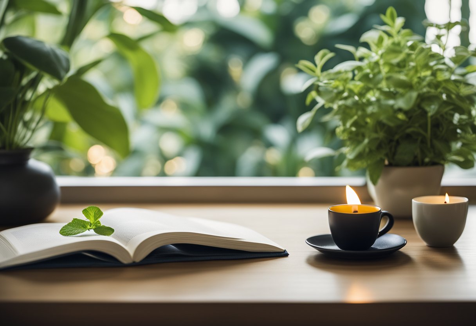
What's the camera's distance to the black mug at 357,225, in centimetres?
About 81.1 centimetres
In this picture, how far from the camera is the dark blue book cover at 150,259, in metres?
About 0.822 metres
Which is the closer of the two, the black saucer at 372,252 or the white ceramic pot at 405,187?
The black saucer
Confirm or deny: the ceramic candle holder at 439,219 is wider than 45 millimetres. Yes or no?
Yes
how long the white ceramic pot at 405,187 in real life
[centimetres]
About 11.5 centimetres
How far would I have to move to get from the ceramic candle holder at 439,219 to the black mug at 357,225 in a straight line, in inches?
About 4.8 inches
